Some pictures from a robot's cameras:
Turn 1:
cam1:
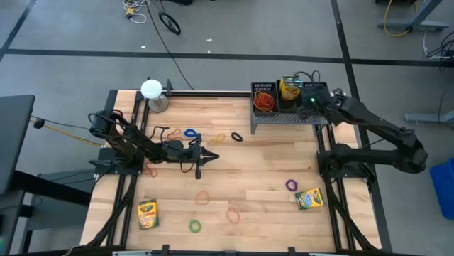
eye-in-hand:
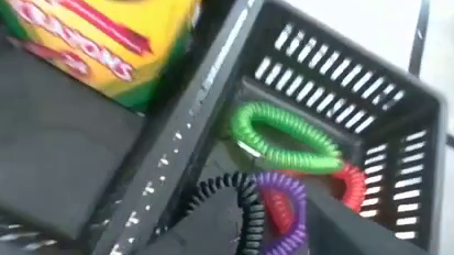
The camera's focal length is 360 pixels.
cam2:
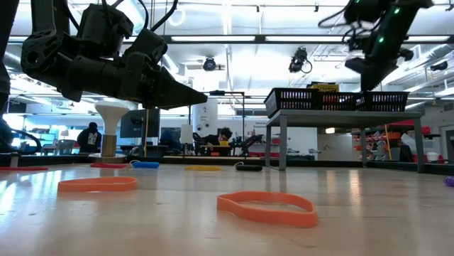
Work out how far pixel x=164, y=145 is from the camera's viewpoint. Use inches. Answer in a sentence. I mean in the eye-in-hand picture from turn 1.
Pixel x=164, y=145 sits about 4.8 inches away.

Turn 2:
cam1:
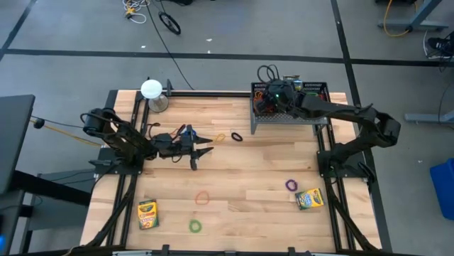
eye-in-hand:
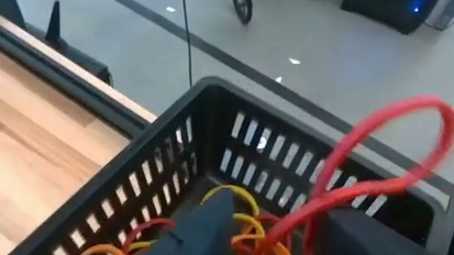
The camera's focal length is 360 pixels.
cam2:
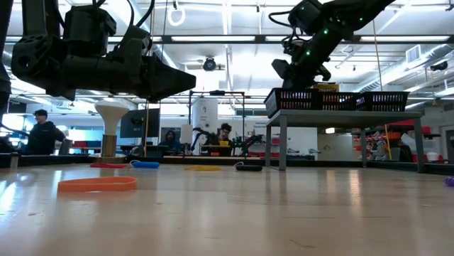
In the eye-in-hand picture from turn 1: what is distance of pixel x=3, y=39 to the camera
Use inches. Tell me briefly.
Looks like 7.0 inches.

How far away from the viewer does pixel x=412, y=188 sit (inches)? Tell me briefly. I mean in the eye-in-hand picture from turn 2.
Close to 5.4 inches.

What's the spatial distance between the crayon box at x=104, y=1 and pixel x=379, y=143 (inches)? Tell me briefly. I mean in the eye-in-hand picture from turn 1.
Roughly 6.4 inches.

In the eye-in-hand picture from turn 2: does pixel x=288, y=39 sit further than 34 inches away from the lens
yep

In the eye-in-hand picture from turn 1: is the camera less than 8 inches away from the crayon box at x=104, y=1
yep

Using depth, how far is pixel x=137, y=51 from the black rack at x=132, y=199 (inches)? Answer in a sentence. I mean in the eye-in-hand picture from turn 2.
It's about 64.7 inches.

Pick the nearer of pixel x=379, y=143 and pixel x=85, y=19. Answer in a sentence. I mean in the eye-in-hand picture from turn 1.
I'd say pixel x=85, y=19.

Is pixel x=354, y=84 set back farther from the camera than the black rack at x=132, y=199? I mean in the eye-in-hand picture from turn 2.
yep

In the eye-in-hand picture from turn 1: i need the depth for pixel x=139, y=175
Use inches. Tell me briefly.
Depth: 4.5 inches.

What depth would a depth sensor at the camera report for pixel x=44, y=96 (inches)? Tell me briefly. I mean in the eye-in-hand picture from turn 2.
About 15.0 inches from the camera.

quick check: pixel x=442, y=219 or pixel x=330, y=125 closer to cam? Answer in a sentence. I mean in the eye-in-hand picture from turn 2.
Pixel x=442, y=219 is in front.

